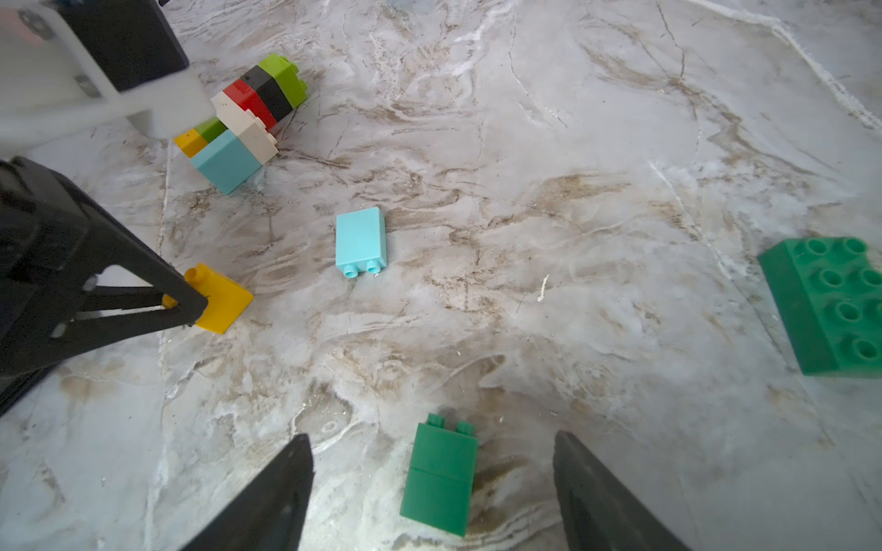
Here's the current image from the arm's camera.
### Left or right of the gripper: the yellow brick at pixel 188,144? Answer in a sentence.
Compared with the jaws, the yellow brick at pixel 188,144 is off to the left.

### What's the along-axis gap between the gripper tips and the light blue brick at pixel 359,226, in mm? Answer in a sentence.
The approach depth from the fingertips to the light blue brick at pixel 359,226 is about 142 millimeters.

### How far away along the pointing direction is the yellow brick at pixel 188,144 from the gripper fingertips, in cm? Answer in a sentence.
The yellow brick at pixel 188,144 lies ahead of the gripper tips, along the gripper axis, by 20.5 centimeters.

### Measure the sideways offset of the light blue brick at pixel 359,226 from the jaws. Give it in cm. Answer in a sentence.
Centering the tool tip on the light blue brick at pixel 359,226 calls for a sideways translation of 5.3 centimeters to the left.

